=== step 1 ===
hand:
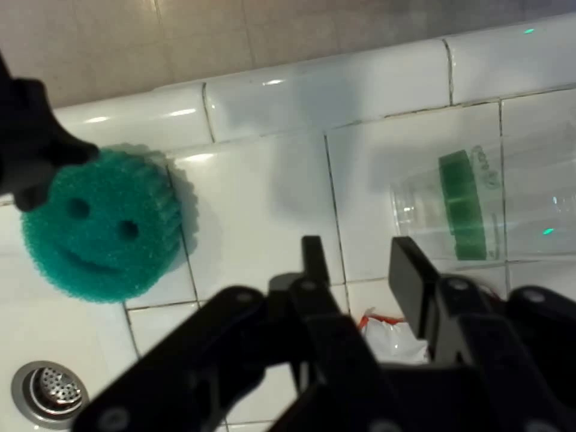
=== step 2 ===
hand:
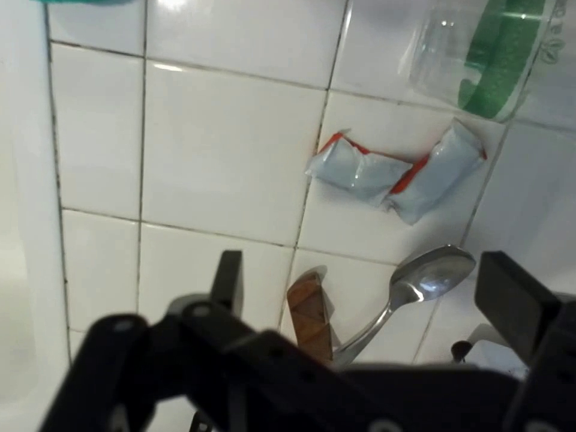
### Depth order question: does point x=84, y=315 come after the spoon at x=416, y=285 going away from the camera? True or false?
true

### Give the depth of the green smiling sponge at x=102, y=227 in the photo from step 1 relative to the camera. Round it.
28 centimeters, roughly.

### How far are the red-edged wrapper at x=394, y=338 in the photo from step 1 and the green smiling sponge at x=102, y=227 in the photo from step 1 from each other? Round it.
roughly 21 centimeters

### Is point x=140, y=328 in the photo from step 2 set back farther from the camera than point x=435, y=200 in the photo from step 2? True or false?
false

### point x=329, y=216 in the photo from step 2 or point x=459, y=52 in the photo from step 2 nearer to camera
I'd say point x=459, y=52 in the photo from step 2.

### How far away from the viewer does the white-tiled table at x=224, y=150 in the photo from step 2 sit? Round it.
The white-tiled table at x=224, y=150 in the photo from step 2 sits about 28 centimeters away.

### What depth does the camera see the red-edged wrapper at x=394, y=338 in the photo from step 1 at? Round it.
Close to 32 centimeters.

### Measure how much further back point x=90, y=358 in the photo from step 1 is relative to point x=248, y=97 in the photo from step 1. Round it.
I'd say 30 centimeters.

